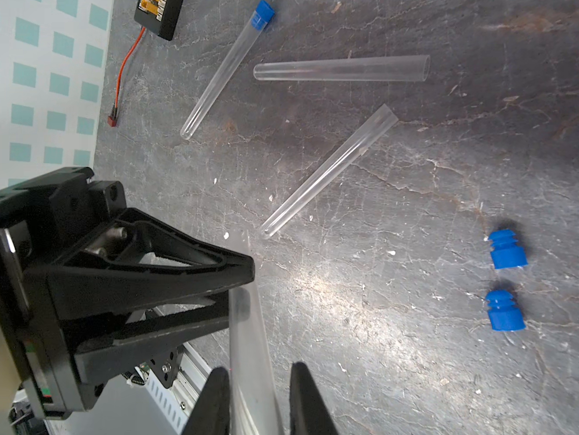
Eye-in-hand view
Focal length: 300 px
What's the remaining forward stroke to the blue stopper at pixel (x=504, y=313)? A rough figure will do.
7 centimeters from the fingertips.
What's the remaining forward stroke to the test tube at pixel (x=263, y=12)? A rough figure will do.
26 centimeters from the fingertips.
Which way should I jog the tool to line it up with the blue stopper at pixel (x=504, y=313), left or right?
Right.
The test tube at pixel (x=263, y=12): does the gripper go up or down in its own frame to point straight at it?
Move the gripper up.
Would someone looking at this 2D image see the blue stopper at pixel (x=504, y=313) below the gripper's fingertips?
No.
